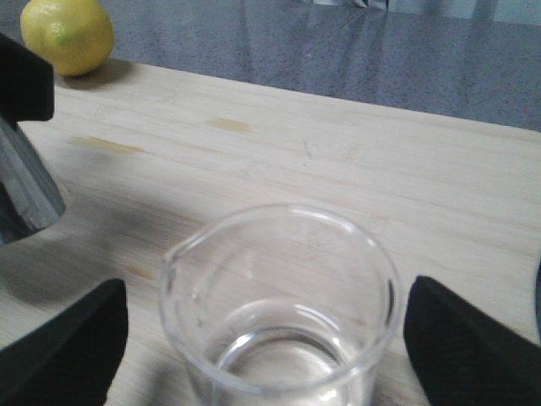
The straight-line distance between the gripper tips and the lemon @ [70, 33] is 0.277 metres.
